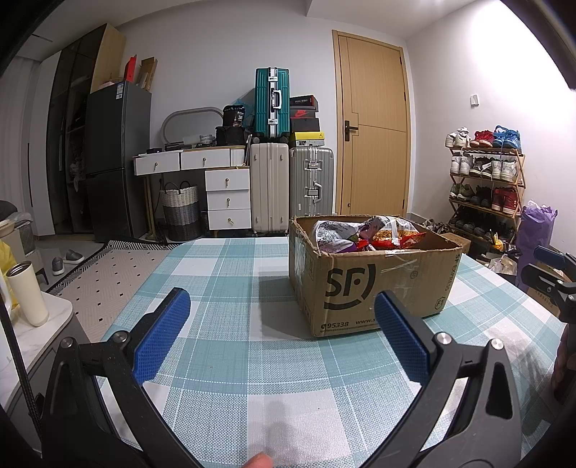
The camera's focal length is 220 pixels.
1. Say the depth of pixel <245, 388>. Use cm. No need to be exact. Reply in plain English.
Pixel <245, 388> appears at a camera distance of 20 centimeters.
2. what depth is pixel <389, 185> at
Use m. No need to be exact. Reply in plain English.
Relative to the camera, pixel <389, 185> sits at a depth of 2.52 meters.
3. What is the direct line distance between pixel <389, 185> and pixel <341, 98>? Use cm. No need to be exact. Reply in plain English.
The distance of pixel <389, 185> from pixel <341, 98> is about 120 centimeters.
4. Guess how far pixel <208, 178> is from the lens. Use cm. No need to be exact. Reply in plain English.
Pixel <208, 178> is at a depth of 179 centimeters.
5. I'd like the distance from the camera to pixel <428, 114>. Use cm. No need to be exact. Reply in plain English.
In this image, the depth of pixel <428, 114> is roughly 202 centimeters.
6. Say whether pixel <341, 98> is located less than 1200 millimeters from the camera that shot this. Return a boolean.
False
